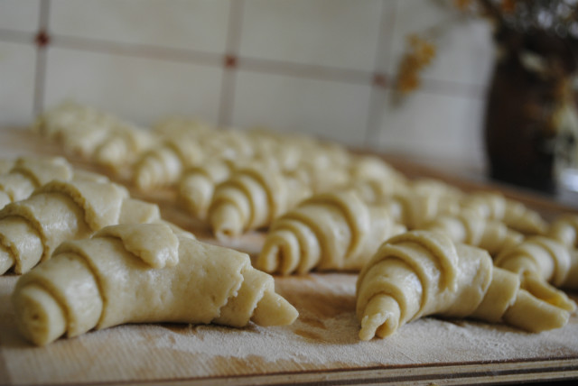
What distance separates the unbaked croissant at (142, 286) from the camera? Roughly 31.9 centimeters from the viewpoint.
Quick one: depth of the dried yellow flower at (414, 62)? The depth is 64.4 centimeters.
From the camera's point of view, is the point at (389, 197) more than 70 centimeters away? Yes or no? No.
